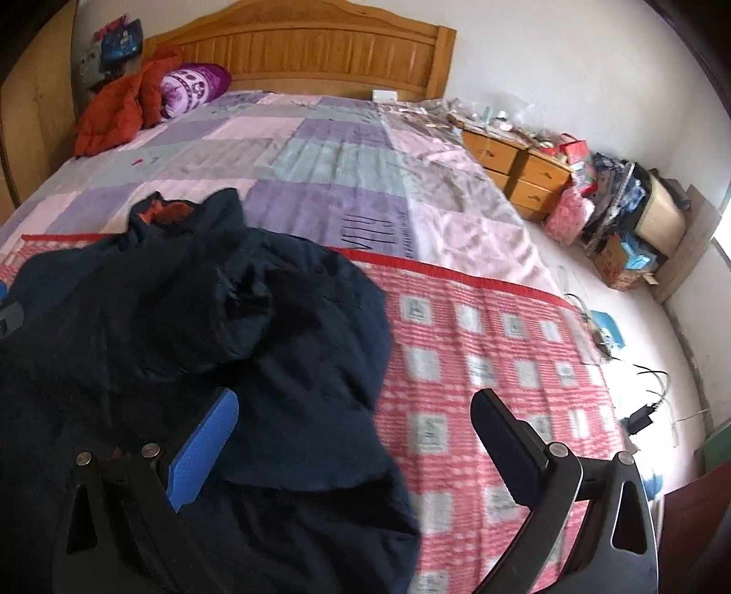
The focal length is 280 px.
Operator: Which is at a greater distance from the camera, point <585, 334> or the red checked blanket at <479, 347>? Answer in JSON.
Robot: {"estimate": "point <585, 334>"}
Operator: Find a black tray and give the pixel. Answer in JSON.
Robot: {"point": null}
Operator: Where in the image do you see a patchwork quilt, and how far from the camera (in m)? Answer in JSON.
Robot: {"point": [319, 154], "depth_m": 0.644}
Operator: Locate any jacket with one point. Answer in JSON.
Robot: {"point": [182, 365]}
